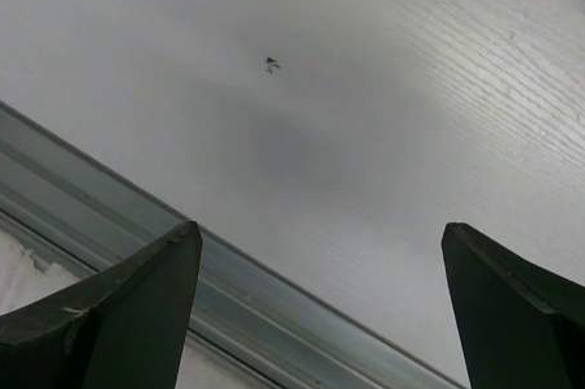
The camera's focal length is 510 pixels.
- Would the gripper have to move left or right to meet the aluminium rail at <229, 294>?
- Hmm, left.
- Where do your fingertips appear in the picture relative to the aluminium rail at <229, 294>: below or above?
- In the picture, the fingertips are above the aluminium rail at <229, 294>.
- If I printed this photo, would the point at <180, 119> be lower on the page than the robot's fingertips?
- No.
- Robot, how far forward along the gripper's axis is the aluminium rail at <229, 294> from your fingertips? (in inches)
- The aluminium rail at <229, 294> is 3.0 inches ahead.
